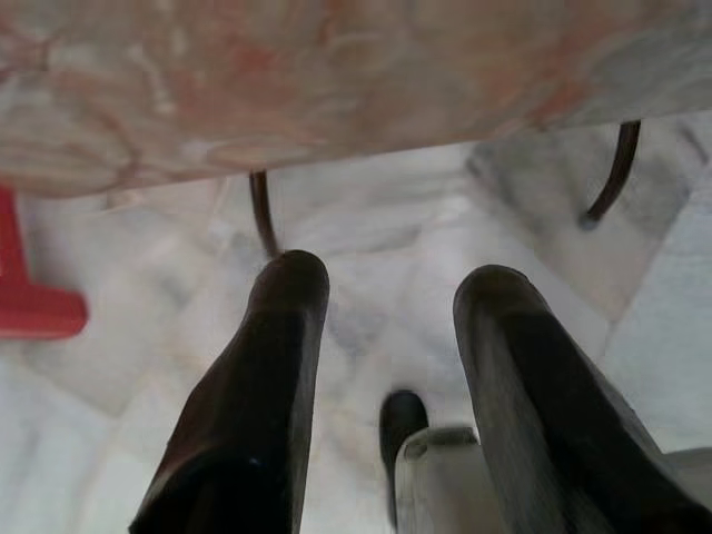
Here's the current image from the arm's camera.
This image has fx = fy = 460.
- Which one's further back, the point at (399, 87) or the point at (673, 402)?
- the point at (673, 402)
- What's the distance to the point at (411, 373) from the camera position, in centimetres?
- about 65.1 centimeters
- For this image, determine the depth of the point at (353, 61). Give it in centimetres.
- about 29.1 centimeters
- Checking: how far is the point at (353, 61) from the point at (411, 373), in centimetres?
- about 46.6 centimeters
- Is the camera more than 50 centimeters away from the point at (432, 250)?
- yes
- What's the 3D distance the point at (432, 250) to the point at (429, 228), in centimetres?
- about 3.4 centimeters
- Give the 3D distance separating the point at (399, 87) and the point at (679, 81). Give it in centimetres.
- about 24.0 centimeters
